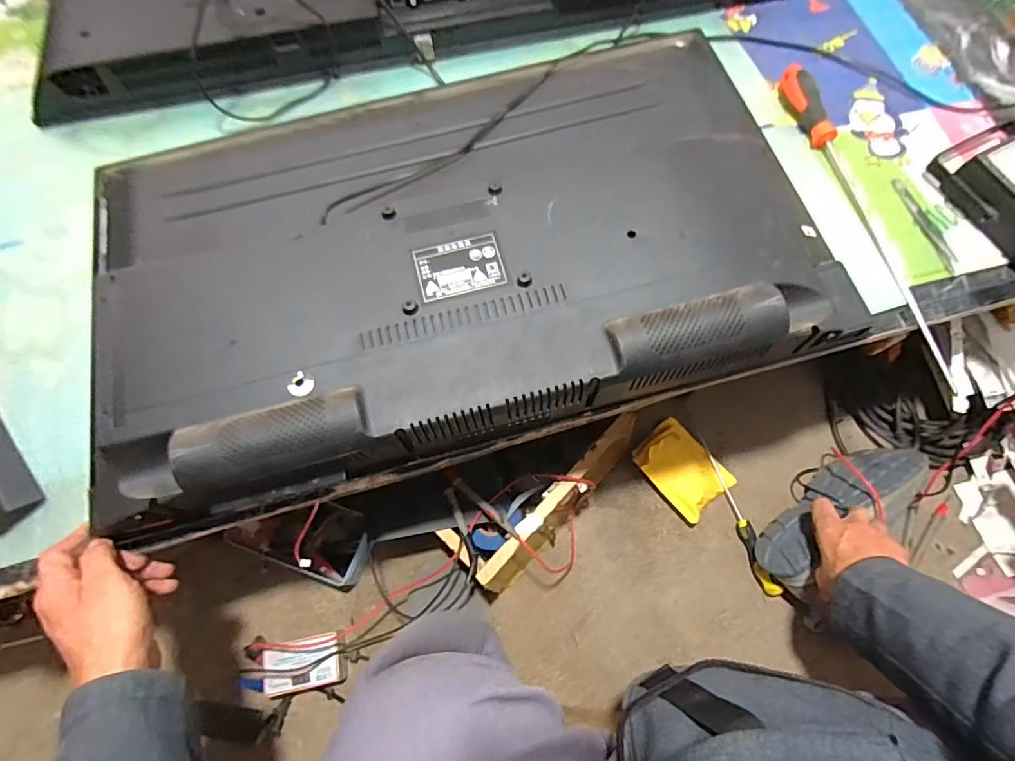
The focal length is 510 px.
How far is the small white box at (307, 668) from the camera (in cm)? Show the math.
Edges: (262, 676), (341, 658)
Real size: about 10.3 cm
Size in the image = sqrt((341 - 262)^2 + (676 - 658)^2) = 81 px
Depth = focal length * real size / size in the image = 510 * 10.3 / 81 = 64.9 cm
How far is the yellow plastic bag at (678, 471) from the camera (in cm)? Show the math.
Edges: (648, 435), (714, 500)
Real size: about 13.1 cm
Size in the image = sqrt((714 - 648)^2 + (500 - 435)^2) = 93 px
Depth = focal length * real size / size in the image = 510 * 13.1 / 93 = 71.8 cm
